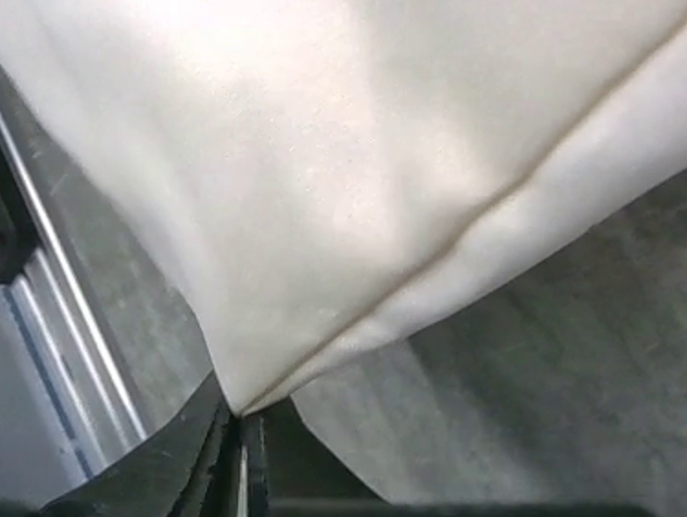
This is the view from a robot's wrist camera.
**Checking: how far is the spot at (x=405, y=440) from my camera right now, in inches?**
7.3 in

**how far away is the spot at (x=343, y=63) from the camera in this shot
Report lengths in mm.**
112 mm

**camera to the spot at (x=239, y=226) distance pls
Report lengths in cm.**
12.2 cm

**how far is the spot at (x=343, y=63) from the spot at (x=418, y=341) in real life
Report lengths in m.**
0.082 m

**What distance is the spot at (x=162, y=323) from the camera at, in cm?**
25.2 cm

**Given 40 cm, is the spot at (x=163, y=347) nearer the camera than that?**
Yes

